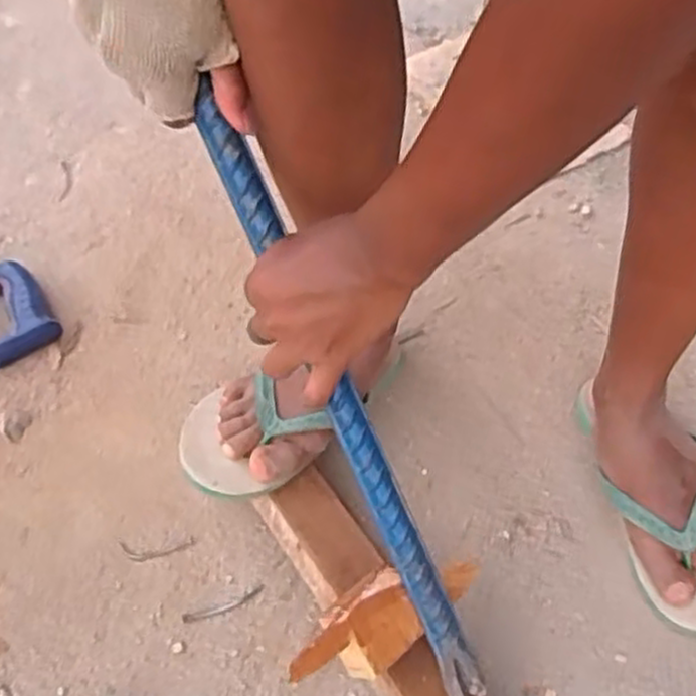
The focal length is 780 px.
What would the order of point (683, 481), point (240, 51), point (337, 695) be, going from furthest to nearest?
point (683, 481)
point (337, 695)
point (240, 51)

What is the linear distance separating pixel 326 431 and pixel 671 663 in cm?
35.3

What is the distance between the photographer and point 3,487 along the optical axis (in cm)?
75.6

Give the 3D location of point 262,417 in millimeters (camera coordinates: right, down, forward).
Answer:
(-74, 66, 704)

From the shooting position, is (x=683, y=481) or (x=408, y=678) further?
(x=683, y=481)

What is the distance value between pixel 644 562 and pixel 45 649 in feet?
1.671

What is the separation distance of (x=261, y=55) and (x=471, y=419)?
41.6cm

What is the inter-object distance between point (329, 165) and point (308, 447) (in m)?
0.252

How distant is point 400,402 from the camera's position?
801 mm

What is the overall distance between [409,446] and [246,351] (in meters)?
0.216

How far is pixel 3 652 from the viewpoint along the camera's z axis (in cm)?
64.4

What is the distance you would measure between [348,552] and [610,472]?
24.6 centimetres

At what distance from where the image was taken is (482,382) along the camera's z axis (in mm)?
824

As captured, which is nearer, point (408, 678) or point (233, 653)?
point (408, 678)

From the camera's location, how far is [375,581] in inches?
22.14

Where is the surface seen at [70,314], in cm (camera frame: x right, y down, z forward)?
(-29.7, -3.1, 89.0)

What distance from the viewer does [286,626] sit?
64.7 centimetres

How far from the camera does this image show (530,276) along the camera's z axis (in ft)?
3.048

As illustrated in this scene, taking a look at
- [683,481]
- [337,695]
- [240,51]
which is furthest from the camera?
[683,481]

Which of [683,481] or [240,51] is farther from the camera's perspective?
[683,481]

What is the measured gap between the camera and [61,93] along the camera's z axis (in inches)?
46.23

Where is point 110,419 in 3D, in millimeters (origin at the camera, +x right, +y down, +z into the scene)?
(-235, 77, 806)

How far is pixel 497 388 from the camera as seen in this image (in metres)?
0.817
